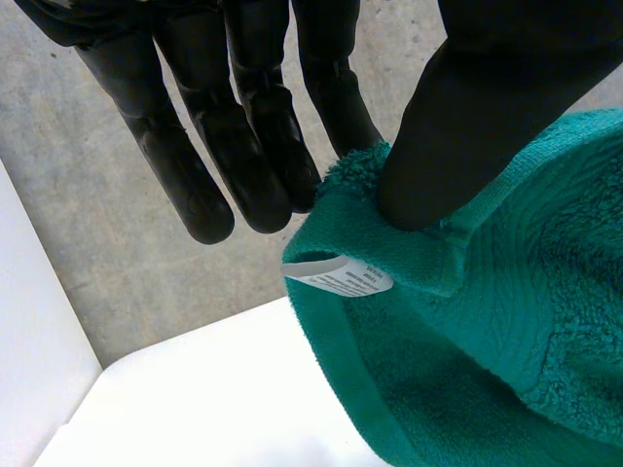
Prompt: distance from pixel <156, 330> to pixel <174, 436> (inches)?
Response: 11.0 inches

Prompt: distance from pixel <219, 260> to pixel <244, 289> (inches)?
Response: 2.6 inches

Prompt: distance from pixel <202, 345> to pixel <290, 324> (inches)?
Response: 5.7 inches

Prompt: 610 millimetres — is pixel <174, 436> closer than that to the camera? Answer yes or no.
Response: yes

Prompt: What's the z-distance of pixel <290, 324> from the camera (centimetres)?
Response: 55.2 centimetres

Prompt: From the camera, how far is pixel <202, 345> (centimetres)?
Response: 58.1 centimetres

